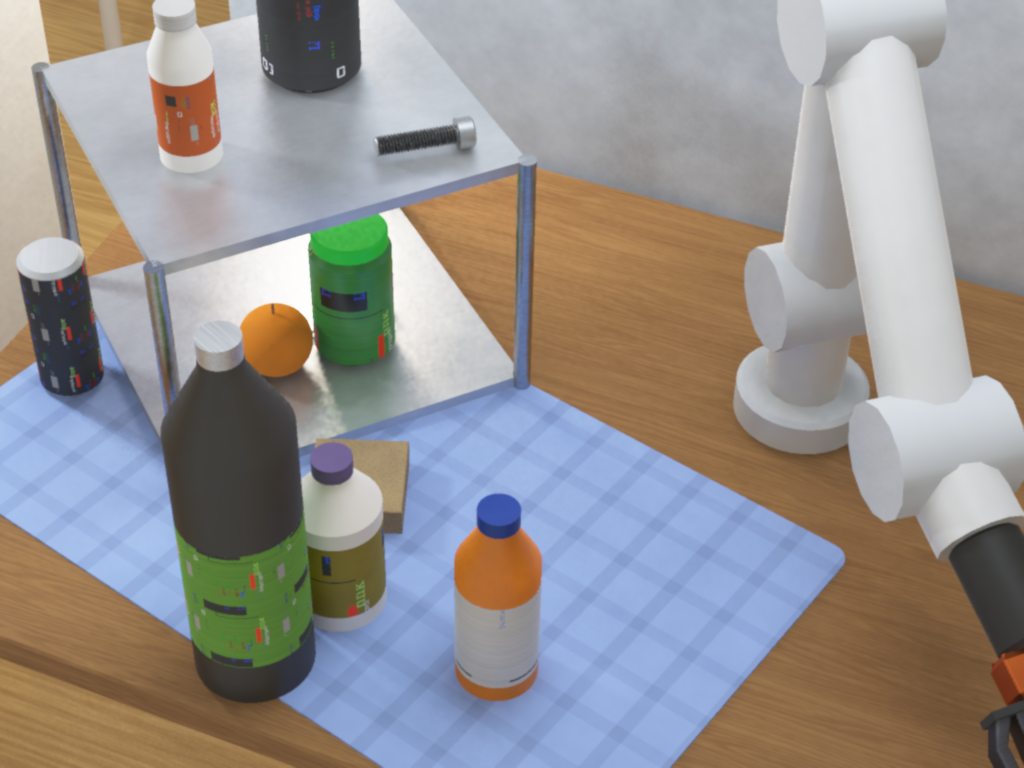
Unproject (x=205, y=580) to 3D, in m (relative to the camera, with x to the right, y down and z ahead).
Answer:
(-0.206, 0.132, 1.301)

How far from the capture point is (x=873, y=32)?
4.333 feet

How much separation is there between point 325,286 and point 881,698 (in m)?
0.547

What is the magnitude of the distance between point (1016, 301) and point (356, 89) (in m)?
0.623

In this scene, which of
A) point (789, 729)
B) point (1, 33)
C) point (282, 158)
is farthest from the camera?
point (1, 33)

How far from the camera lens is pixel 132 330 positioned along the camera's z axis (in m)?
1.660

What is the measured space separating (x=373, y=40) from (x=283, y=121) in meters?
0.132

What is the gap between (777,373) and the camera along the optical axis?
156.3 centimetres

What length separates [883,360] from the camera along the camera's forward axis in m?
1.310

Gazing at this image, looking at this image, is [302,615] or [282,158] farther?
[282,158]

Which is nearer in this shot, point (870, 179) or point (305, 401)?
point (870, 179)

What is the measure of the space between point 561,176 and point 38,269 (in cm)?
54.3

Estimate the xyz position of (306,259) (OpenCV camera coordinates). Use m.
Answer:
(-0.184, -0.111, 1.733)

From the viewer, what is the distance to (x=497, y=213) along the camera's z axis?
71.15 inches

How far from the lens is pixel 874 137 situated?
131.6cm

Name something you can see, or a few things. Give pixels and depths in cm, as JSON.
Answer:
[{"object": "bolt", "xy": [429, 138], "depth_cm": 146.6}, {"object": "jar", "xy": [352, 291], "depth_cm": 156.8}]

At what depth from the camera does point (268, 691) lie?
1378 millimetres

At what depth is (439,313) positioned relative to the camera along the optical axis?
1682mm
